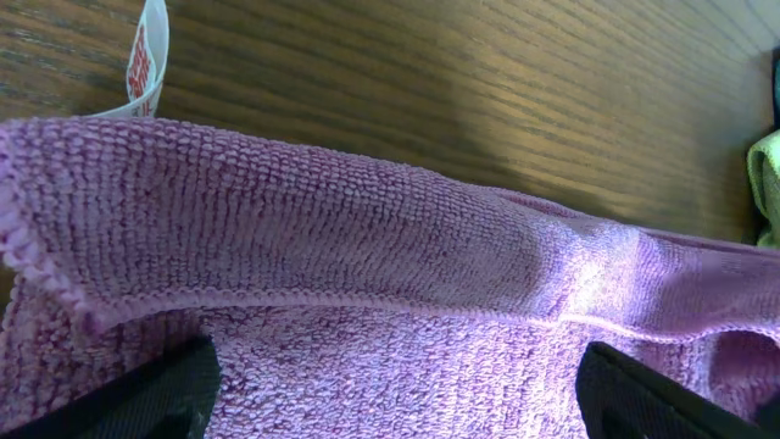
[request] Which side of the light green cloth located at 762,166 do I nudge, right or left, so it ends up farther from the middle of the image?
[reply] left
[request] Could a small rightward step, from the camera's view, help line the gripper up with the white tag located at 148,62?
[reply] no
